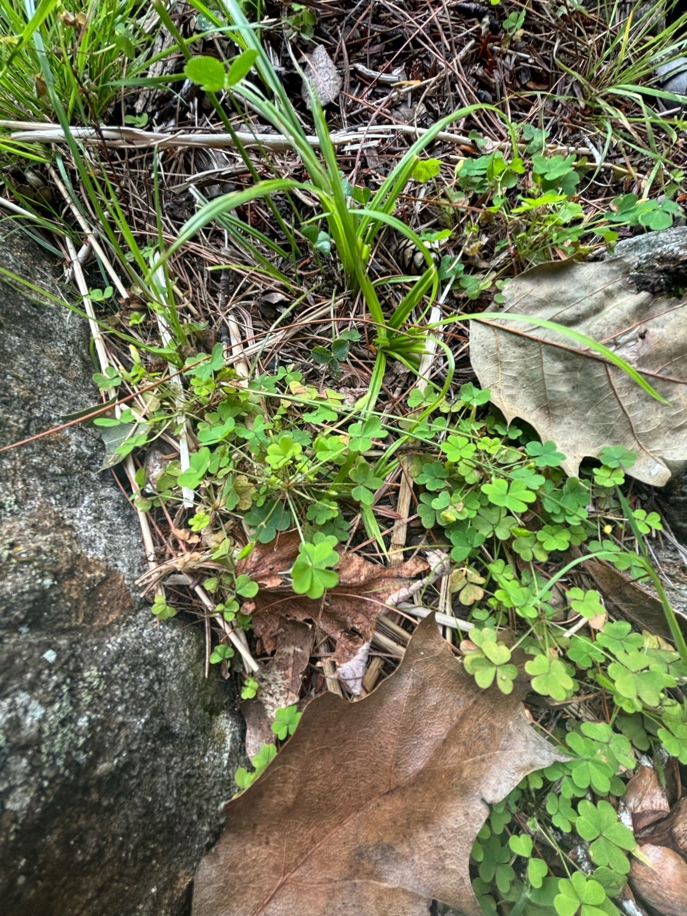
If you measured the green clover leaf at (x=605, y=834) with a tape, what would you get along its longest side? Reply in plain English.

About 2 centimetres, I think.

What depth would a depth sensor at the camera report for the green clover leaf at (x=605, y=834)? Reply in plain English.

About 15 centimetres from the camera.

